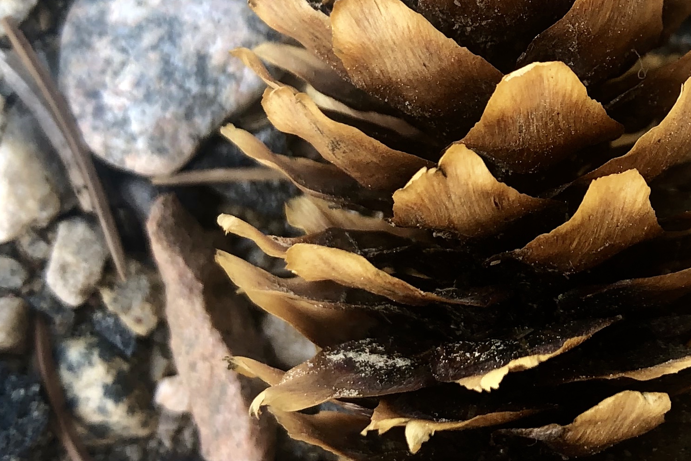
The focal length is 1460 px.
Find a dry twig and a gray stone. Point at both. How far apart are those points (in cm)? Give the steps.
Dry twig: at (71, 142), depth ~ 9.3 cm
Gray stone: at (161, 32), depth ~ 9.1 cm
Difference in the image plane ~ 0.9 cm
Depth difference = 9.3 - 9.1 = 0.2 cm
Distance = sqrt(difference in the image plane**2 + depth difference**2) = sqrt(0.9**2 + 0.2**2) = 0.9 cm
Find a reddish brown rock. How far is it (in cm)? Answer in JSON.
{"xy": [209, 343], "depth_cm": 8.9}
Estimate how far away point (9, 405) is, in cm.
9.0
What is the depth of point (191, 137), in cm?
9.1
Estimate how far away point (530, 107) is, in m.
0.07
